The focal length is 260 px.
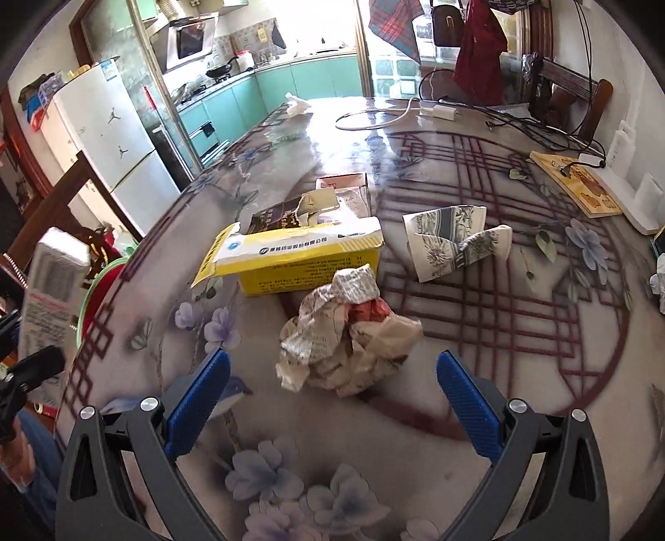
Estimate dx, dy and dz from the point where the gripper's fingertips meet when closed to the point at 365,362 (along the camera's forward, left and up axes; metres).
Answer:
(-0.007, -0.015, -0.004)

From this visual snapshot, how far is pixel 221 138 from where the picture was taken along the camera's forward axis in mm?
1883

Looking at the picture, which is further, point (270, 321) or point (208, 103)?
point (208, 103)

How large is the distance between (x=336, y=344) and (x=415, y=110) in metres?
0.51

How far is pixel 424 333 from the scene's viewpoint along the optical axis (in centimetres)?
17.2

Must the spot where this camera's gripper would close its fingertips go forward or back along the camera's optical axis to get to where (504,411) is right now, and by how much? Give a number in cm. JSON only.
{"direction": "back", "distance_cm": 6.8}

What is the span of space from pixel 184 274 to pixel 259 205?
4.80 inches

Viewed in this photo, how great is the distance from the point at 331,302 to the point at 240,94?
106.68 inches

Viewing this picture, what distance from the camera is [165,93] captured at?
3.320ft

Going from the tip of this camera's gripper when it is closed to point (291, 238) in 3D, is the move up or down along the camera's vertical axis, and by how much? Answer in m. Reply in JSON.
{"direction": "up", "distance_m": 0.065}

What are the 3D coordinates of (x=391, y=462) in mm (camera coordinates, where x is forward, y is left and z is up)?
(126, -36, -112)

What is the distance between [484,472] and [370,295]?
0.459ft

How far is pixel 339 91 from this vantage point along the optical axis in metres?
2.02

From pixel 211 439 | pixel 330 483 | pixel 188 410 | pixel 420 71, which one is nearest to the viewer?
pixel 188 410

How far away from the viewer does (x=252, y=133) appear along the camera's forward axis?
473 millimetres

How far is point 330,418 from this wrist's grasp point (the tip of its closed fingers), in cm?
5.6

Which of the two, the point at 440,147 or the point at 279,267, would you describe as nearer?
the point at 279,267

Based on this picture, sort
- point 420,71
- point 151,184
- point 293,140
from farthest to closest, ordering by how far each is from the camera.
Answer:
point 151,184 > point 420,71 > point 293,140

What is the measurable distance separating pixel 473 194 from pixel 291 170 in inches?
9.45

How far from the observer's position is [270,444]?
0.468 feet

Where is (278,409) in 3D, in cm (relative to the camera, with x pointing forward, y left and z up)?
(15.7, 3.7, -8.8)

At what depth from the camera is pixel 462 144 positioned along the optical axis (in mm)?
320

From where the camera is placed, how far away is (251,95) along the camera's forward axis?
6.694 feet

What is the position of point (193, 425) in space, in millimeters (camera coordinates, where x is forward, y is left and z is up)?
(71, 50, -52)

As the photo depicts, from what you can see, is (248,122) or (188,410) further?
(248,122)

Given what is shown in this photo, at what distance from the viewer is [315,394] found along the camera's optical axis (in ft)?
0.52

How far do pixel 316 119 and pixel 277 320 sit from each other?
0.44 metres
